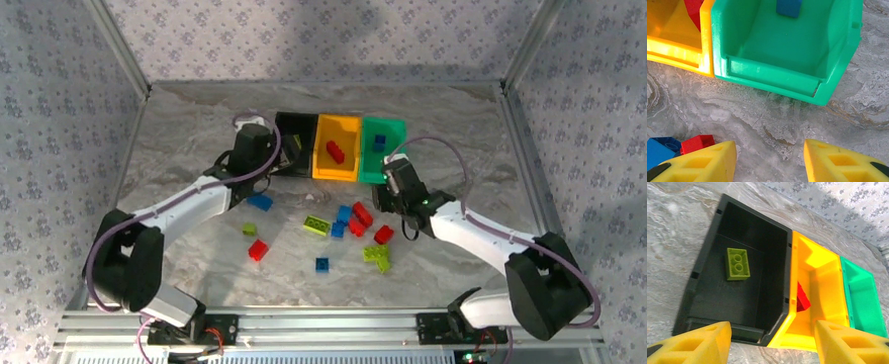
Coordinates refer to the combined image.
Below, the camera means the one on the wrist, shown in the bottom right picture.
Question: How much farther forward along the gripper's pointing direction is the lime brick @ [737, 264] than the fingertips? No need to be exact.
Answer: Roughly 6in ahead of the tips.

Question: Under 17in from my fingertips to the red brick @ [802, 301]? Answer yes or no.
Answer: Yes.

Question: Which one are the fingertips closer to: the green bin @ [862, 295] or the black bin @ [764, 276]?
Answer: The black bin sits closer.

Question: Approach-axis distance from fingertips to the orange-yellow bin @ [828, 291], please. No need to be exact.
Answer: The orange-yellow bin @ [828, 291]: 7in.

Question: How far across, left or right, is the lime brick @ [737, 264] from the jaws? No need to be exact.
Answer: That's 2in left.

